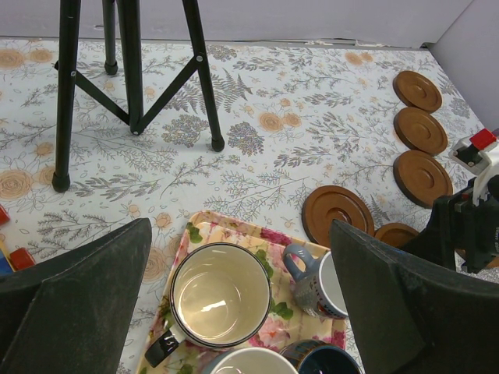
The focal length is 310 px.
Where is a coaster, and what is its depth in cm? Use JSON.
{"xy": [330, 202], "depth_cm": 44.2}
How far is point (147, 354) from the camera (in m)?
0.24
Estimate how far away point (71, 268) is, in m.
0.09
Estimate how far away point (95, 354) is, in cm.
9.4
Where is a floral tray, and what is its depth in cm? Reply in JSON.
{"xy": [288, 325], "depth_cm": 35.2}
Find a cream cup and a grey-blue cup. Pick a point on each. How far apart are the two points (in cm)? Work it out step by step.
Cream cup: pixel (221, 294), depth ≈ 34.2 cm
Grey-blue cup: pixel (317, 295), depth ≈ 29.9 cm
Offset in the image plane ≈ 9.9 cm
Depth offset = 34.2 − 29.9 = 4.3 cm
Total distance = √(offset in the image plane² + depth offset²) = √(9.9² + 4.3²) = 10.8 cm
